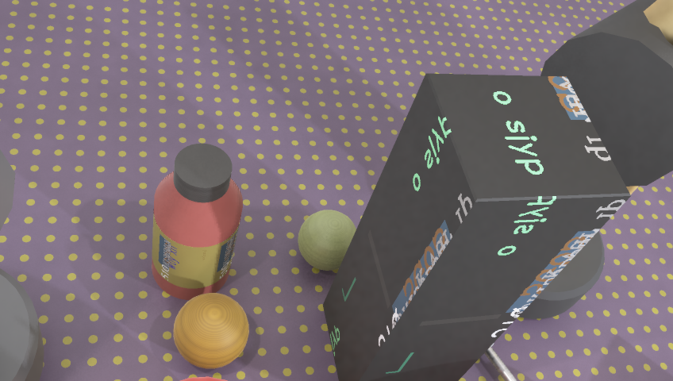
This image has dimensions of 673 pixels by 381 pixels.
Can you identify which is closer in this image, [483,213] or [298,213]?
[483,213]

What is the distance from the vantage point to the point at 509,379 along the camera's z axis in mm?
436

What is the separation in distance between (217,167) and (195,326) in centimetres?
8.8

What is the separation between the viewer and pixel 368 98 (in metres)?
0.577

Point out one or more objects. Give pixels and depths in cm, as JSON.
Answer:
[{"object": "bottle", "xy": [195, 223], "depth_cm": 37.3}, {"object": "ball", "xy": [325, 239], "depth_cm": 43.8}]

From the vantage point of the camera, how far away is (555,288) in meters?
0.458

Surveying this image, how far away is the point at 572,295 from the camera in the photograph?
461 millimetres

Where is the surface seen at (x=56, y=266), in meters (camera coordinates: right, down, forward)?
(-0.171, 0.046, 0.425)

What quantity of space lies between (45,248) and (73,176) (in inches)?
2.29

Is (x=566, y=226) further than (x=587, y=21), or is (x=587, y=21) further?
(x=587, y=21)

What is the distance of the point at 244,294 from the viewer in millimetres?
443

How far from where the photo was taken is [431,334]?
1.150ft

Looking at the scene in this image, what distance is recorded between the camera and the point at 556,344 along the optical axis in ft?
1.553

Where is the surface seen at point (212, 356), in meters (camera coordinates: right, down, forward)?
(-0.068, 0.091, 0.382)

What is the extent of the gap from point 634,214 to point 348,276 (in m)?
0.291

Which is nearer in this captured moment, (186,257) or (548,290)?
(186,257)

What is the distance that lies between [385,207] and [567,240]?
8.7cm

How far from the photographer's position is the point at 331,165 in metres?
0.524
